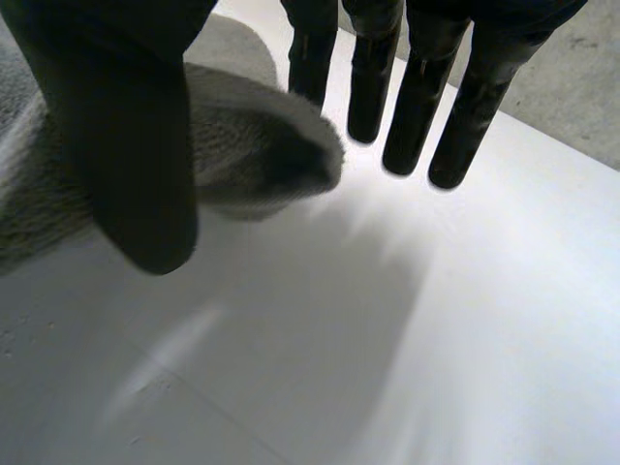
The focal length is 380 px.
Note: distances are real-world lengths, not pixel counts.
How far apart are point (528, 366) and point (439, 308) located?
51 mm

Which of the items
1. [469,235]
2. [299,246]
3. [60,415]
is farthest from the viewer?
[469,235]

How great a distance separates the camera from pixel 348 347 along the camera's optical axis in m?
0.165

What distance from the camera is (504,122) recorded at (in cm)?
48.3

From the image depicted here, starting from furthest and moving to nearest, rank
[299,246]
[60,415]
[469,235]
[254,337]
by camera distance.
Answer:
[469,235] → [299,246] → [254,337] → [60,415]

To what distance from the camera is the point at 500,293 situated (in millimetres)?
222

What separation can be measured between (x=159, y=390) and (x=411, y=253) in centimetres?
14.9

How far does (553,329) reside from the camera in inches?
8.47

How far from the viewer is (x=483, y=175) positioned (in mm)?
328

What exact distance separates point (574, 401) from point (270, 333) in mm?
153

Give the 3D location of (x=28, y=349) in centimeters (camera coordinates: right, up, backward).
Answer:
(-9.5, -4.1, -12.9)

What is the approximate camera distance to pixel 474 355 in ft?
0.599

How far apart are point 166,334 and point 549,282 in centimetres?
23.6

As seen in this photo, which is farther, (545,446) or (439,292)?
(439,292)

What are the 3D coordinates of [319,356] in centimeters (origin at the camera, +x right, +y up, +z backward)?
(0.5, -5.3, -15.7)

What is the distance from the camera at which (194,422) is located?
12.7 cm

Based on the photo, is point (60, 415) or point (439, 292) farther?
point (439, 292)

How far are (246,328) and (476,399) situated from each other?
0.105m

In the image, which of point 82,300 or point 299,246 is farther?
point 299,246

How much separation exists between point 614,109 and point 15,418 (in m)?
0.626

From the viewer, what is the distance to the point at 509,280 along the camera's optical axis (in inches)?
9.19

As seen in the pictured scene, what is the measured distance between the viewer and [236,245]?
0.611 ft

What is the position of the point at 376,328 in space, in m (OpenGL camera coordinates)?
(0.032, -0.046, -0.176)
